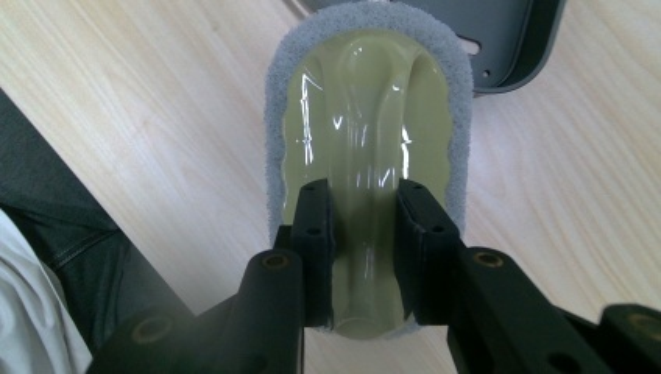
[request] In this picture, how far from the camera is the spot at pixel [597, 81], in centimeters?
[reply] 21.1 cm, roughly.
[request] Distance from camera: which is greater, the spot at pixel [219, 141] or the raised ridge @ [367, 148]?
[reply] That's the spot at pixel [219, 141].
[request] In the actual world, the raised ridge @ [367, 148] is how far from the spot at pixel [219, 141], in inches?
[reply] I'd say 6.5 in.
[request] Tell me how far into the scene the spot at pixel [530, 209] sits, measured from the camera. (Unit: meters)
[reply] Its depth is about 0.229 m.
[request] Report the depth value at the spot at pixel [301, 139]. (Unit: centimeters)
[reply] Approximately 11.4 cm.
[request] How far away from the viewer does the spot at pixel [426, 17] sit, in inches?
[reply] I'd estimate 4.2 in.
